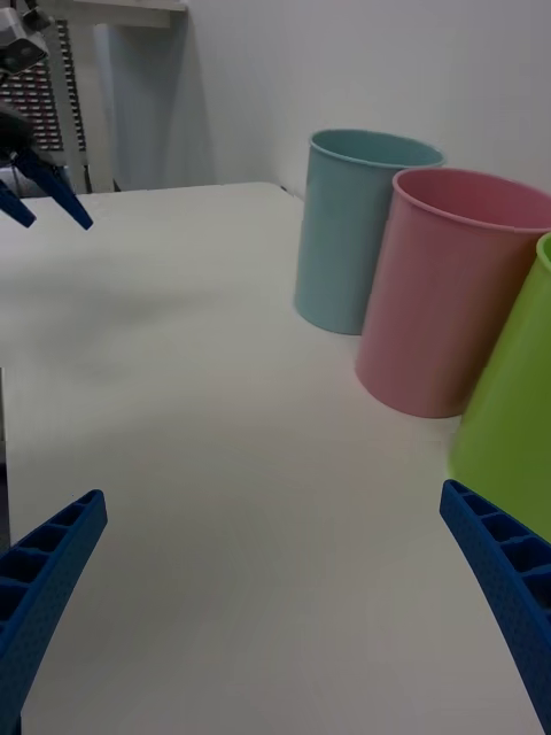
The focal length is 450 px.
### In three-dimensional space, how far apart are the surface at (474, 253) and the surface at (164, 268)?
Measured in 3D, the distance from the surface at (474, 253) to the surface at (164, 268) is 18.7 inches.

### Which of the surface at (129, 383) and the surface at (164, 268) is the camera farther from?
Between the surface at (164, 268) and the surface at (129, 383), the one that lies farther from the camera is the surface at (164, 268).

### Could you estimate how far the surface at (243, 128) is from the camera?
The surface at (243, 128) lies at roughly 46.6 inches from the camera.

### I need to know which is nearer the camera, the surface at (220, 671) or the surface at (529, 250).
In the depth comparison of the surface at (220, 671) and the surface at (529, 250), the closer one is the surface at (220, 671).

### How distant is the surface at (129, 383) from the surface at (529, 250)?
Between the surface at (529, 250) and the surface at (129, 383), the distance is 16.0 inches.

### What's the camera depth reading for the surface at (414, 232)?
Along the camera's viewing axis, the surface at (414, 232) is 15.6 inches out.

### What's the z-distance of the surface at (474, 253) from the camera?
Looking through the camera, the surface at (474, 253) is about 14.5 inches away.

